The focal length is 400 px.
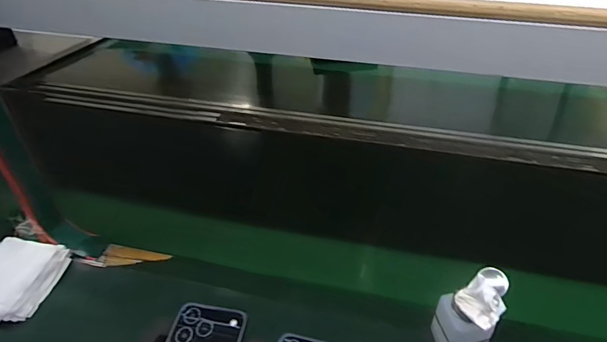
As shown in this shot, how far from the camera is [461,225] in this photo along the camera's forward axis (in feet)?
2.818

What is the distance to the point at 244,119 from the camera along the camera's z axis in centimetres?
102.0

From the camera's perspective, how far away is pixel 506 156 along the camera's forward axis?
83.6 cm

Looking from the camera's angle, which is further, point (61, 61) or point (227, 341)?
point (61, 61)

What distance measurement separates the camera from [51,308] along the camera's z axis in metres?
0.578

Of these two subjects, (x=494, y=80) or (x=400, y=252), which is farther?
(x=494, y=80)

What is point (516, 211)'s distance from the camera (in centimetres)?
81.9

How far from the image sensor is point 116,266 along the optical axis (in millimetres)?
633

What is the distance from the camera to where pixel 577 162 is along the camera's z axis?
0.810m

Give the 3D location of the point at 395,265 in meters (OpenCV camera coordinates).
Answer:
(0.214, 0.214, 0.898)

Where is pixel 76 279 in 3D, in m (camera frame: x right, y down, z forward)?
(-0.328, 0.157, 0.617)

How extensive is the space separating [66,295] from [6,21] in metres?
0.390

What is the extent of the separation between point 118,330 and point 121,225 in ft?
0.749

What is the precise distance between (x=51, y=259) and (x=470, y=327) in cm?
58.1

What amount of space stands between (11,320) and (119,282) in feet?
0.422

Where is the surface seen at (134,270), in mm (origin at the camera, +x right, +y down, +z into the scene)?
(-244, 145, 611)

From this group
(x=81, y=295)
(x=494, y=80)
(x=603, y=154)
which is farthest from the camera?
(x=494, y=80)

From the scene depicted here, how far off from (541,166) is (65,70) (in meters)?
1.377

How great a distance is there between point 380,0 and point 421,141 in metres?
0.627

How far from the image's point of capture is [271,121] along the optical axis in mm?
985

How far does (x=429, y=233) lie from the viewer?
881 mm

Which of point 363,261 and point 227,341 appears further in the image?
point 363,261

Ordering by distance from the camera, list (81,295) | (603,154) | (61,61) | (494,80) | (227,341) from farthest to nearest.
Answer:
(494,80)
(61,61)
(603,154)
(81,295)
(227,341)
